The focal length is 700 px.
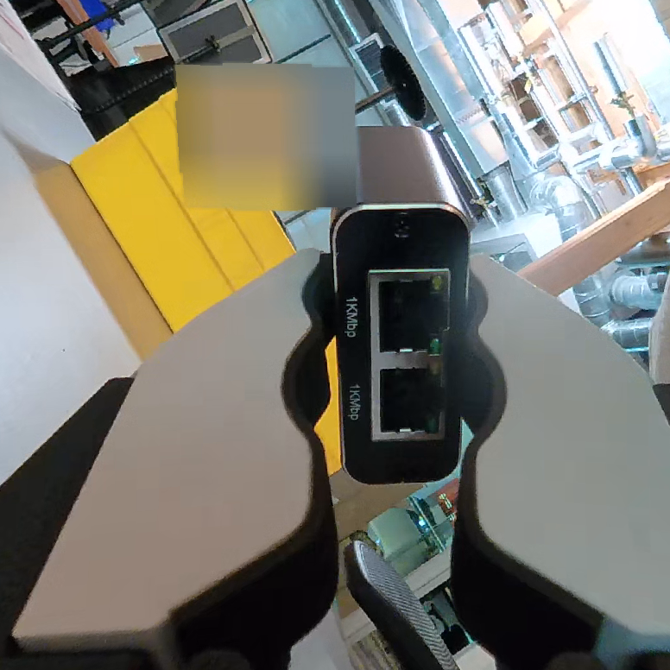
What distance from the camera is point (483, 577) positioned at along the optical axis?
0.235 feet

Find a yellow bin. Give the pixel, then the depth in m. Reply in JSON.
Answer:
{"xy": [153, 218], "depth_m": 0.499}

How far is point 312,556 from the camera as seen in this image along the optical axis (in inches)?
2.88

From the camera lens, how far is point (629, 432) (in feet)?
0.27

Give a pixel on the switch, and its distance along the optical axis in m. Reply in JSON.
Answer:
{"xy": [400, 362], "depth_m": 0.124}

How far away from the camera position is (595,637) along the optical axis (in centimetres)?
6.3

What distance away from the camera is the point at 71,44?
3.53m

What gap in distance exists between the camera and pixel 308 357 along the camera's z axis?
0.10 metres

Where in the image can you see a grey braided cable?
(412, 619)

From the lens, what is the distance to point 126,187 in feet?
1.64
